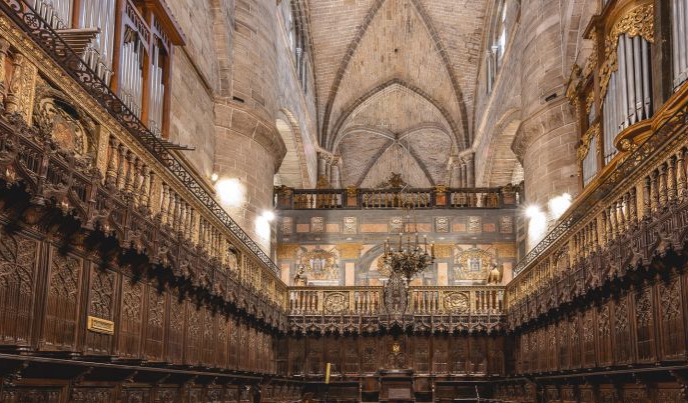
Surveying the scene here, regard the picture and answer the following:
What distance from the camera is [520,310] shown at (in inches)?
724

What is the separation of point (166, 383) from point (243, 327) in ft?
20.6

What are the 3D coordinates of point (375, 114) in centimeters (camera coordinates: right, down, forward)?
(184, -496, 4187)

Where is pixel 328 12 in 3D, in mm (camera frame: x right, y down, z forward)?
(-718, -8705, 33963)

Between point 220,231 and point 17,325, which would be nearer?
point 17,325

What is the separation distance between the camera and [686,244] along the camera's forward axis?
797 centimetres

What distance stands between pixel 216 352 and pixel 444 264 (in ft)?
43.3

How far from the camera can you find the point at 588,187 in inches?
602

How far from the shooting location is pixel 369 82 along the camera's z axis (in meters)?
38.8

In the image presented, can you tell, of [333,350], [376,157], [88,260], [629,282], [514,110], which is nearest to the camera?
[88,260]

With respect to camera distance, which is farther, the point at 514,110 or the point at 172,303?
the point at 514,110

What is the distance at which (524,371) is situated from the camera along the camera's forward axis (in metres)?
18.4

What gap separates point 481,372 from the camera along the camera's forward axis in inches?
825

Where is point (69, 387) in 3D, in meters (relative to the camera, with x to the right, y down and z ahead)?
(-2.70, 1.83, 7.46)

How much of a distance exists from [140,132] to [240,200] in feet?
30.9

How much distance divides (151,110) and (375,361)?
10637mm

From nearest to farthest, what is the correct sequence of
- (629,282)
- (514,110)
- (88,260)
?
(88,260) → (629,282) → (514,110)

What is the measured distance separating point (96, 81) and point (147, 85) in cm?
443

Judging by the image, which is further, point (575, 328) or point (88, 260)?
point (575, 328)

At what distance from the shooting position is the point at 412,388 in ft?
67.2

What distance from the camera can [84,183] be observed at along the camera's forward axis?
798cm

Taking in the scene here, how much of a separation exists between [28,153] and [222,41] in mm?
13770

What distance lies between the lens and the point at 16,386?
259 inches
